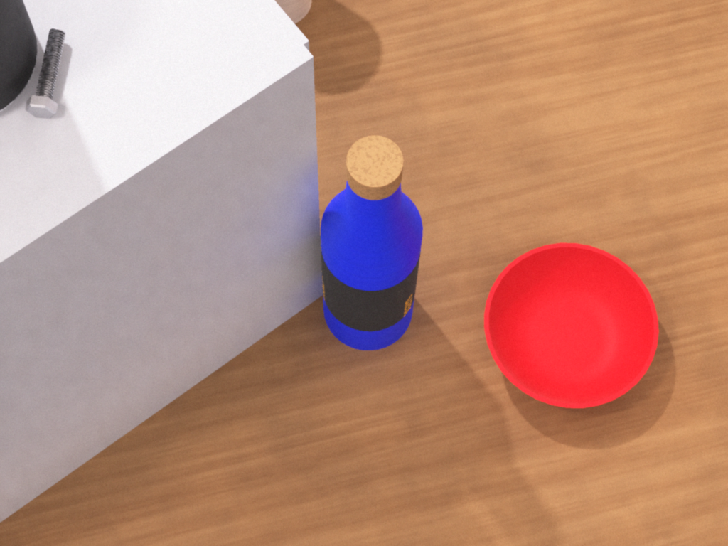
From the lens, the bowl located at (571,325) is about 97.7 cm away.
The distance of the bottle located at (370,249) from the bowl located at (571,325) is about 20.8 cm.
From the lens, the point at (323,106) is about 103.7 cm away.
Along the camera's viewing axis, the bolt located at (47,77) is 66.7 cm out.
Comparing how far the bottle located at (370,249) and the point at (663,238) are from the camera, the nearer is the bottle located at (370,249).
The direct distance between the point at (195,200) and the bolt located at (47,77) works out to 10.0 cm.
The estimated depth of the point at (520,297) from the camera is 97.6 cm.
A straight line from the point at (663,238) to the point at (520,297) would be 11.3 cm long.
